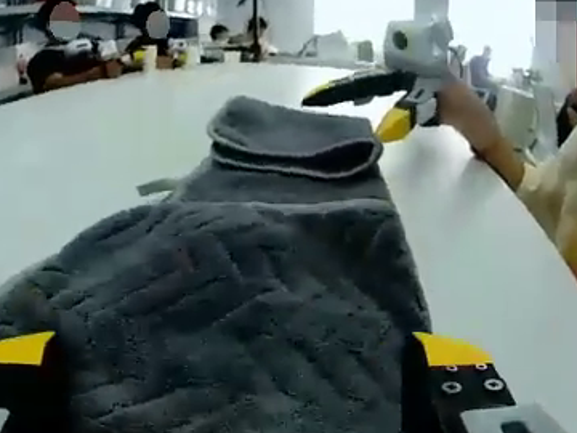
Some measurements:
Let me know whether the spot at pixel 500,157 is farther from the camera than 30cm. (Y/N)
Y.

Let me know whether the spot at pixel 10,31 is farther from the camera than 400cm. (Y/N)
N.

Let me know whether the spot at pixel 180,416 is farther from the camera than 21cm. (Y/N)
N.

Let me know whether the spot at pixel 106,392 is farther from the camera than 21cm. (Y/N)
N.

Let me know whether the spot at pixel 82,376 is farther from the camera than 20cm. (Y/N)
N.

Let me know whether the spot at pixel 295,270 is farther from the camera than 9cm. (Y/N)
Y.

